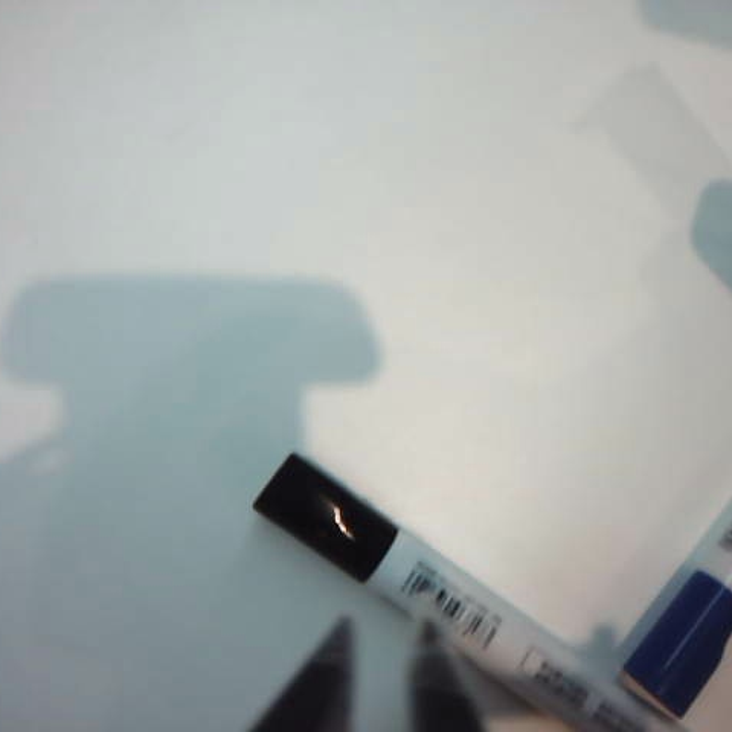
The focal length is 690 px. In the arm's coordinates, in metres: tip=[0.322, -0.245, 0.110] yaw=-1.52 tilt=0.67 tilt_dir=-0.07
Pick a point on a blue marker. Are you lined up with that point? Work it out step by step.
Blue marker: pixel (679, 651)
Spot straight below the gripper: (385, 580)
Offset right in the picture ≈ 0.069 m
Offset up in the picture ≈ -0.017 m
Picture right, in the arm's axes = (cos(yaw), sin(yaw)) = (cos(-1.52), sin(-1.52)) = (0.051, -0.999)
Picture up, in the arm's axes = (-sin(yaw), cos(yaw)) = (0.999, 0.051)
Move = offset right × picture right + offset up × picture up = 0.069 × (0.051, -0.999) + (-0.017) × (0.999, 0.051) = (-0.013, -0.070) m
Target = tip + move = (0.322, -0.245) + (-0.013, -0.070) = (0.309, -0.315) m
Distance to move = √((-0.013)² + (-0.070)²) = 0.071 m
Lined up (within 0.02 m)? 0.071 ≥ 0.02, so no
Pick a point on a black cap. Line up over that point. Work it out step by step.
Black cap: pixel (299, 499)
Spot straight below the gripper: (385, 580)
Offset right in the picture ≈ -0.020 m
Offset up in the picture ≈ 0.017 m
Picture right, in the arm's axes = (cos(yaw), sin(yaw)) = (cos(-1.52), sin(-1.52)) = (0.051, -0.999)
Picture up, in the arm's axes = (-sin(yaw), cos(yaw)) = (0.999, 0.051)
Move = offset right × picture right + offset up × picture up = -0.020 × (0.051, -0.999) + 0.017 × (0.999, 0.051) = (0.016, 0.021) m
Target = tip + move = (0.322, -0.245) + (0.016, 0.021) = (0.338, -0.224) m
Distance to move = √(0.016² + 0.021²) = 0.026 m
Lined up before moving (within 0.02 m)? 0.026 ≥ 0.02, so no
